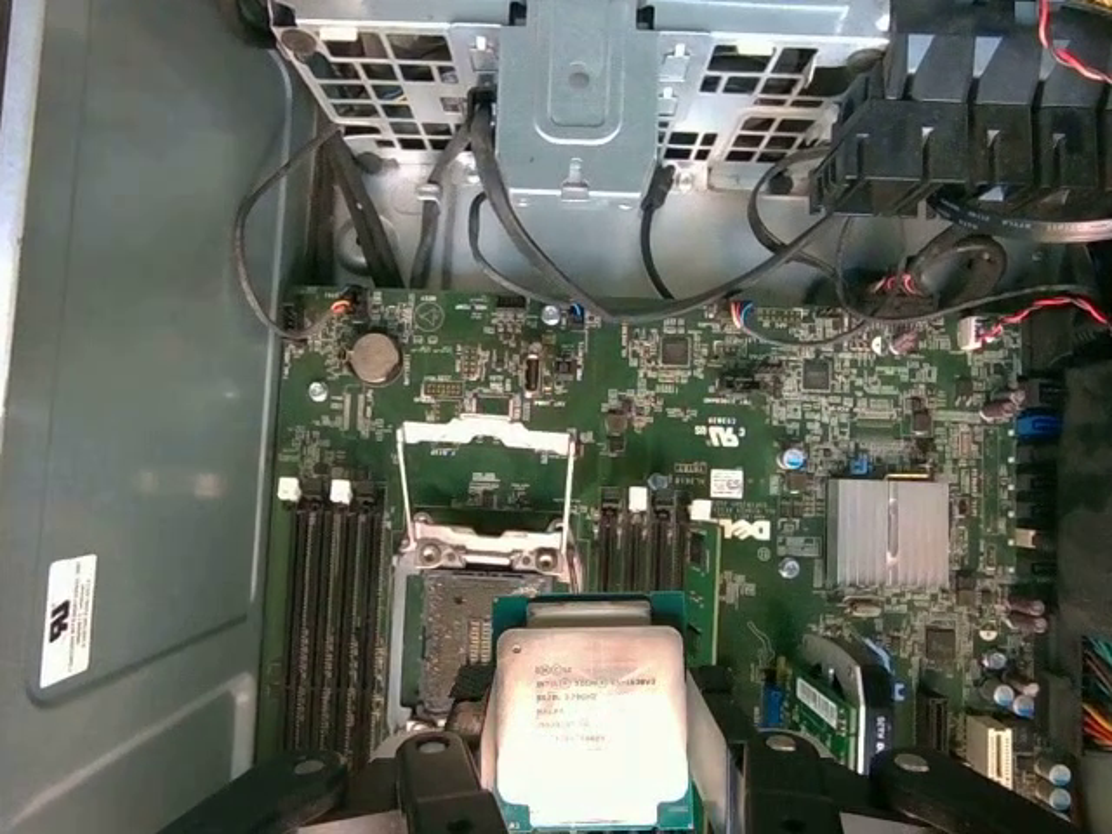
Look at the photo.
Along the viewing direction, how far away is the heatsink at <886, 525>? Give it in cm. It's about 26.6 centimetres away.
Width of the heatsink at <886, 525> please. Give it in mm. Something like 46 millimetres.
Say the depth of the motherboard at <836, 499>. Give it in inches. That's 10.6 inches.
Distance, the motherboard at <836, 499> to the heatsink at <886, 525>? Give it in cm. Around 2.2 centimetres, point to point.
